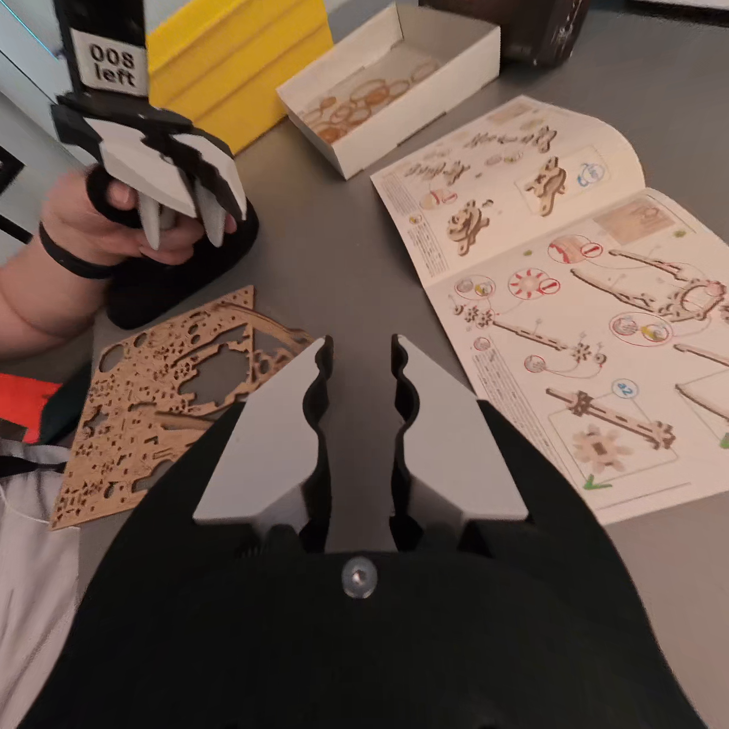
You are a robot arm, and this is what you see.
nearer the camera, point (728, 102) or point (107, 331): Point (728, 102).
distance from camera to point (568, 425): 145mm.
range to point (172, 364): 262mm.
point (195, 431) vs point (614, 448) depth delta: 85mm.
